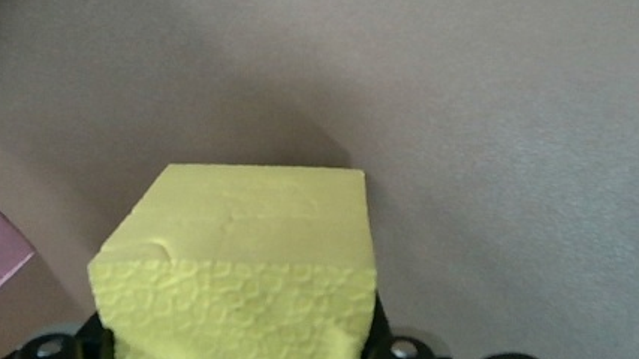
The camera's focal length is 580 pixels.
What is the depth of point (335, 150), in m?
0.181
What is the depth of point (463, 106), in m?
0.175
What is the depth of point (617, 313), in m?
0.182
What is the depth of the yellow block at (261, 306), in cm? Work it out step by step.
Actual size ≈ 5.8 cm
Edge pixels: (98, 306), (373, 306)
Size in the image = 373 - 98 = 275 px
Distance = focal length * actual size / size in the image = 580 * 5.8 / 275 = 12.2 cm
